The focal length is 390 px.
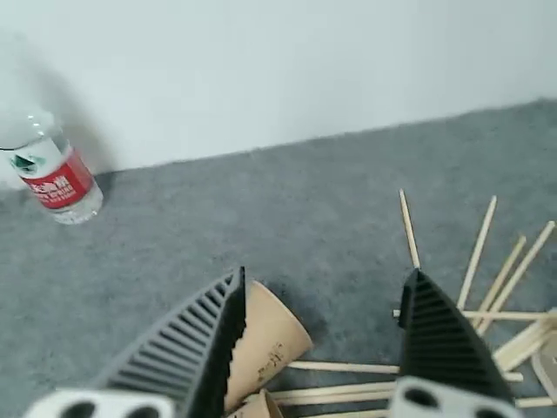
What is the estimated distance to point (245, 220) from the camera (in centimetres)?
44.0

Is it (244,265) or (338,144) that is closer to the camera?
(244,265)

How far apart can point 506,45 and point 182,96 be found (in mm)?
395

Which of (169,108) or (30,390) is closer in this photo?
(30,390)

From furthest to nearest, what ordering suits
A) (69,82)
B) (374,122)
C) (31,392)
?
(374,122) > (69,82) > (31,392)

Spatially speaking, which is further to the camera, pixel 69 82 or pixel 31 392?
pixel 69 82

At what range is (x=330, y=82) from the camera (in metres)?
0.47

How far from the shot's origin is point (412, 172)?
0.47 metres

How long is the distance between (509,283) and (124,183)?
440 mm

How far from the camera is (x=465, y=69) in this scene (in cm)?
49.5

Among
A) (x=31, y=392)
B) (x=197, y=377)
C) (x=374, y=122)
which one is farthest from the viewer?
(x=374, y=122)

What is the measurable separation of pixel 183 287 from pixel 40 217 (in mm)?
212

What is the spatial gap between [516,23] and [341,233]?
0.33m

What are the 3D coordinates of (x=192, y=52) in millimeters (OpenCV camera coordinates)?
(-89, -166, 417)

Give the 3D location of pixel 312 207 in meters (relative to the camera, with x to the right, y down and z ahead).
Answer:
(0.040, -0.002, 0.446)

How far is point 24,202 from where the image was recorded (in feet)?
1.59

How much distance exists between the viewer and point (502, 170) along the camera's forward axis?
1.536ft

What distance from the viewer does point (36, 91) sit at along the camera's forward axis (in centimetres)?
41.9

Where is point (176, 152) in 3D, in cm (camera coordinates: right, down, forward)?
(-12.9, -7.3, 50.5)

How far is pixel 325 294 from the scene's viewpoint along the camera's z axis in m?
0.37

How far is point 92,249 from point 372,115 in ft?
1.24

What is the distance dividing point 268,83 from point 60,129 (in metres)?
0.23

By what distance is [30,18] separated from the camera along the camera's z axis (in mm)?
368
